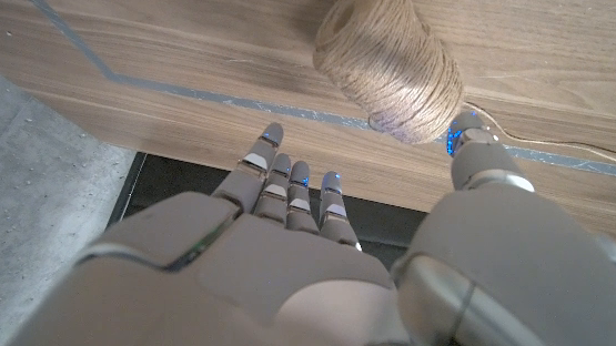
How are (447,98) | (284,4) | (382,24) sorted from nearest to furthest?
(382,24), (447,98), (284,4)

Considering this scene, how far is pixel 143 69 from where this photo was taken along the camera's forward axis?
319 millimetres

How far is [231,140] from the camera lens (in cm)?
43.6

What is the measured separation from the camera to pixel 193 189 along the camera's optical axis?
593 millimetres

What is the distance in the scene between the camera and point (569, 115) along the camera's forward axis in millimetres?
214

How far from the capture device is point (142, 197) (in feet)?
1.98

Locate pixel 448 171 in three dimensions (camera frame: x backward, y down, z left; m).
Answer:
(-0.352, -0.002, -0.212)

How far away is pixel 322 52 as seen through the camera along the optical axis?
0.516 ft

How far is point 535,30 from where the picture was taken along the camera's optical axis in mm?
163

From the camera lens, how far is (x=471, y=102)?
23.2 centimetres

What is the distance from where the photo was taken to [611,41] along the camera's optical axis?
6.10 inches

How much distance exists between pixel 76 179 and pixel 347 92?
0.66 m

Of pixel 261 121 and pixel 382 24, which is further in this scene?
pixel 261 121

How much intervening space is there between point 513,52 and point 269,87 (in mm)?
232

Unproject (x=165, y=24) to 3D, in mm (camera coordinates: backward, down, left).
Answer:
(-249, -130, 134)

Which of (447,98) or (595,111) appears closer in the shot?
(447,98)

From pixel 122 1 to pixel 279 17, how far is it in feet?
0.48

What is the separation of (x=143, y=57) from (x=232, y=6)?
0.499ft

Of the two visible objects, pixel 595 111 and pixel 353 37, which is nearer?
pixel 353 37

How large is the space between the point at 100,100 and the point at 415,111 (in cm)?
48.1

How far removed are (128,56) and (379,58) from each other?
0.30m

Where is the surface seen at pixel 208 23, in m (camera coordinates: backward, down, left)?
(-0.234, -0.126, 0.089)

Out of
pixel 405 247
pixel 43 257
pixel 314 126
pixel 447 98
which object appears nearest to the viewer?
pixel 447 98
